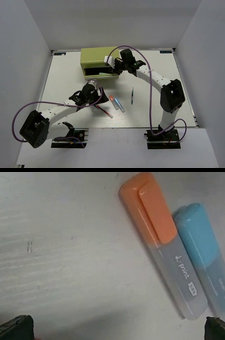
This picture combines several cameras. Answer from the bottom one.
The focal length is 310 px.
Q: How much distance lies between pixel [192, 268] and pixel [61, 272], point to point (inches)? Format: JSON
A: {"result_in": 3.8}
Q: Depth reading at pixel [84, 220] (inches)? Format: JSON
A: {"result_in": 7.5}
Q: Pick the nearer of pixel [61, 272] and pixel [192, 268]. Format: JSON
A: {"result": "pixel [61, 272]"}
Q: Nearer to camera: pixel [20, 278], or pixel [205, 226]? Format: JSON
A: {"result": "pixel [20, 278]"}
